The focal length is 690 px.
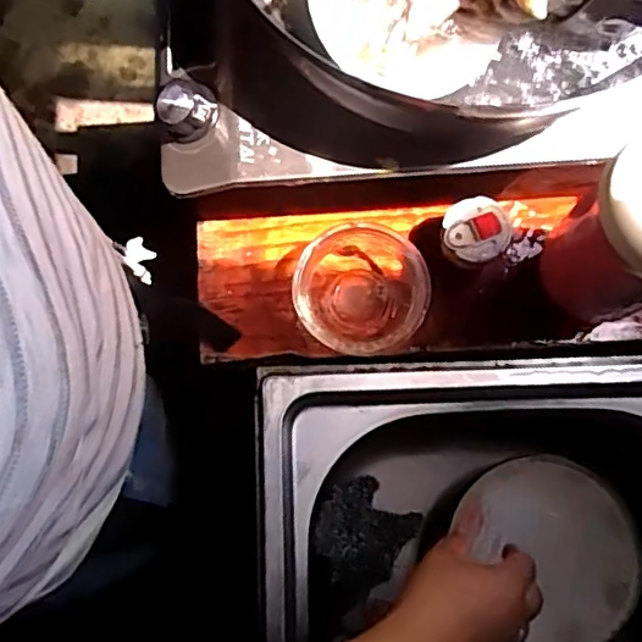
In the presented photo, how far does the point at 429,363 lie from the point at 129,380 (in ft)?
0.747

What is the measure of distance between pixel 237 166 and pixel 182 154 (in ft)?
0.154

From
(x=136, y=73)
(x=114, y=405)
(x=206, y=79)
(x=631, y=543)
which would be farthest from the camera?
(x=136, y=73)

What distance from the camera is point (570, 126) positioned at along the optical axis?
451 mm

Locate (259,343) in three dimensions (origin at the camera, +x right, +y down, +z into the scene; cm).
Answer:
(-4.6, 1.7, 51.8)

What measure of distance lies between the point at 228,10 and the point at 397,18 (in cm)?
12.8

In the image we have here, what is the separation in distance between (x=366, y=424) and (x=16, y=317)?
33.7 cm

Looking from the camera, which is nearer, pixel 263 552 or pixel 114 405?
pixel 114 405

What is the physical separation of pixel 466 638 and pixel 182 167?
348mm

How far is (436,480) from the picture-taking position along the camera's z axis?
669 mm

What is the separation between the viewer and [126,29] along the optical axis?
139.5cm

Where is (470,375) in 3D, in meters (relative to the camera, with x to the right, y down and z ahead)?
(0.111, 0.040, 0.516)

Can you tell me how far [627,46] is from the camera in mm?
424

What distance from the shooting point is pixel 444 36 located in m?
0.425

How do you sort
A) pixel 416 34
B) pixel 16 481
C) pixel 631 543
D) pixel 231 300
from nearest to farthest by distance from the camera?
1. pixel 16 481
2. pixel 416 34
3. pixel 231 300
4. pixel 631 543

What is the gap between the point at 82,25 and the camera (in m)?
1.405

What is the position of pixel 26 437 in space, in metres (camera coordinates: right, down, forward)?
(-0.096, 0.038, 0.224)

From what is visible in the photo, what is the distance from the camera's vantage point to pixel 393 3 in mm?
427

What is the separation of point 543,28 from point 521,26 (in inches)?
0.62

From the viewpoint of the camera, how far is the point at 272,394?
20.18 inches

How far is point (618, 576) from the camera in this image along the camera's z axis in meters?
0.618

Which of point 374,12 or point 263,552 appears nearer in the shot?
point 374,12

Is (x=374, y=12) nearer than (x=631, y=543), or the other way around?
(x=374, y=12)
